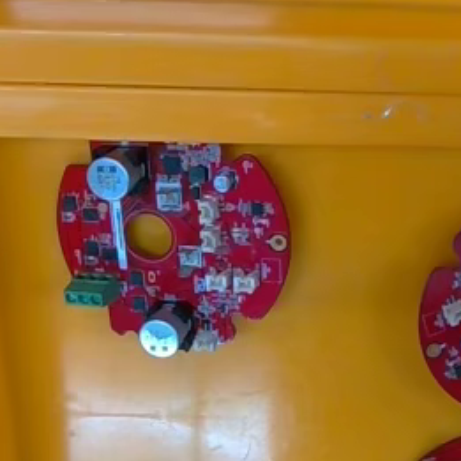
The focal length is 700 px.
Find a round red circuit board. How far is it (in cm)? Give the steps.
Position in the image: (235, 246)
Edges: (62, 246), (288, 246)
Span in pixels = 288 - 62 = 226 px
Real span ≈ 8.9 cm
Distance from the camera = focal length × real span / span in pixels = 700 × 8.9 / 226 = 27.6 cm
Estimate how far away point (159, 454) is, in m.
0.306
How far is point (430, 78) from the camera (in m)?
0.188
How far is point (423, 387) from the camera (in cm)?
29.4
